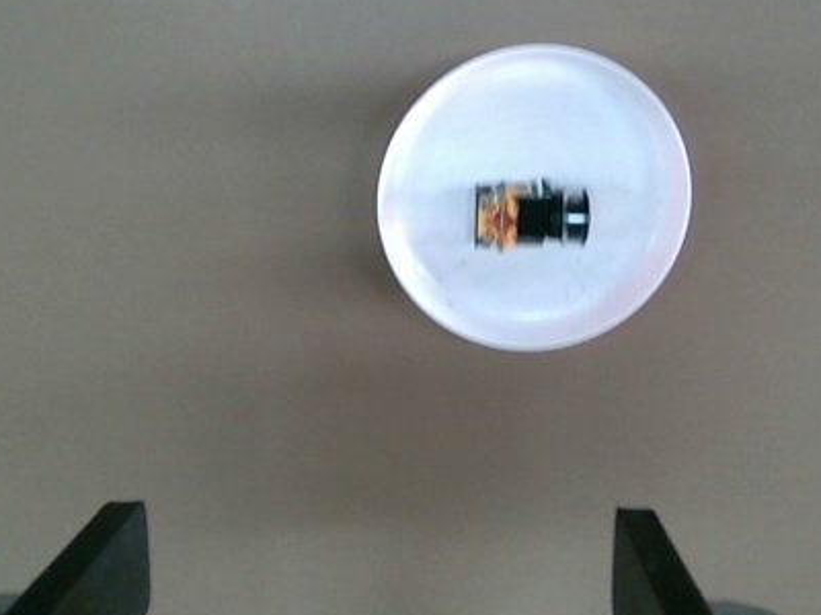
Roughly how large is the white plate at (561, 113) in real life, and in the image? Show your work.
True span ≈ 18.5 cm
Opposite edges: (378, 196), (690, 196)
Span in the image = 690 - 378 = 312 px
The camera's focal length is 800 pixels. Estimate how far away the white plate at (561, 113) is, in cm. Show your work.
Distance = focal length * true span / span in the image = 800 * 18.5 / 312 = 47.4 cm
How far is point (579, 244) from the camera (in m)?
0.470
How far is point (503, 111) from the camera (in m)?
0.469
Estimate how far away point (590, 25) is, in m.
0.457
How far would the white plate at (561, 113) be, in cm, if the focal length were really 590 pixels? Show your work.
Distance = focal length * true span / span in the image = 590 * 18.5 / 312 = 35.0 cm
